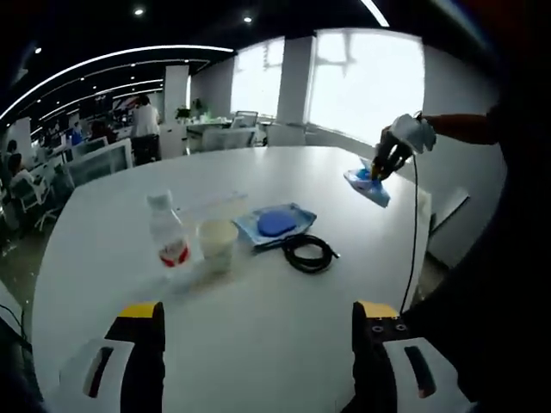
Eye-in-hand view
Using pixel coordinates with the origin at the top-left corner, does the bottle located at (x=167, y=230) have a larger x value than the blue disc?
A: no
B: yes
A

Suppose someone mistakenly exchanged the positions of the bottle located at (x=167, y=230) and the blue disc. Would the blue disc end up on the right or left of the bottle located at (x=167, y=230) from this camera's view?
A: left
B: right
A

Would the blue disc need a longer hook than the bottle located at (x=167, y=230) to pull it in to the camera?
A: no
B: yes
B

